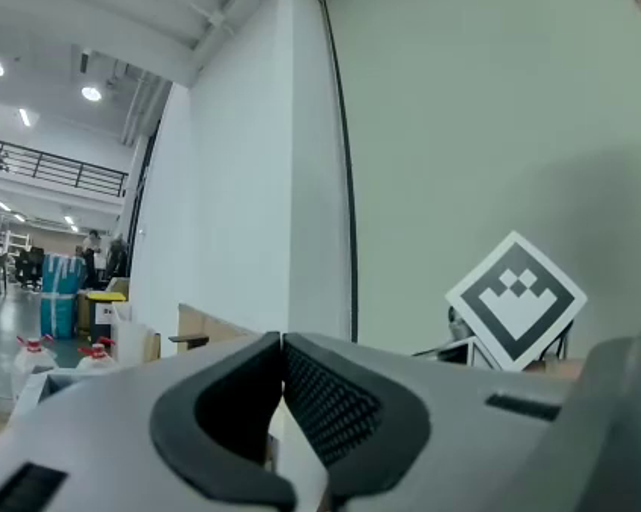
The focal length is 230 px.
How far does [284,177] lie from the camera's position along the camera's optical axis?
52.8 centimetres

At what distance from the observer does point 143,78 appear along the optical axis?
304.7 cm

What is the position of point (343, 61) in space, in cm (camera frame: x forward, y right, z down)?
(71.6, 11.9, -76.0)

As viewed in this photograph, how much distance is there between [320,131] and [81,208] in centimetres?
710.4

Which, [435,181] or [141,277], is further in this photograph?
[141,277]

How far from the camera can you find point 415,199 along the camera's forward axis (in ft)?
1.861

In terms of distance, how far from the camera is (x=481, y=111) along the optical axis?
1.506 feet

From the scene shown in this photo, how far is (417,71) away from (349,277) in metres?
0.665

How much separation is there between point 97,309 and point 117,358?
3.593 feet

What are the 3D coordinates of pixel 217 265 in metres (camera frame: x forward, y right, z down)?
(0.735, -0.351, 0.040)

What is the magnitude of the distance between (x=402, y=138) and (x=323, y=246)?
38.0 centimetres

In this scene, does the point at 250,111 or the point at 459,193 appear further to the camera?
the point at 250,111

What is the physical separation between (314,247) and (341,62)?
76.5cm

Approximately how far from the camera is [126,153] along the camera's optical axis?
15.280ft

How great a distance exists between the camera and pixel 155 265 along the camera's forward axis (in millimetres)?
1321

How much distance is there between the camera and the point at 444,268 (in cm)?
51.8

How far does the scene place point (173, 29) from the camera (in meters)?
1.004

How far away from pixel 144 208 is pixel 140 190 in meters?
3.908

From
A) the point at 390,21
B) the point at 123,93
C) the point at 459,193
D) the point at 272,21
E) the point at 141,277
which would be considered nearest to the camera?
the point at 459,193

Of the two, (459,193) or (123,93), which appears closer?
(459,193)

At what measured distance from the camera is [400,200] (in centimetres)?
59.0

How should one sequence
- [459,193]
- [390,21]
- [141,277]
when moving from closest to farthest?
[459,193], [390,21], [141,277]

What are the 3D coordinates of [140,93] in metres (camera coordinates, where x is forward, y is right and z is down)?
(3.403, -4.070, -3.701)
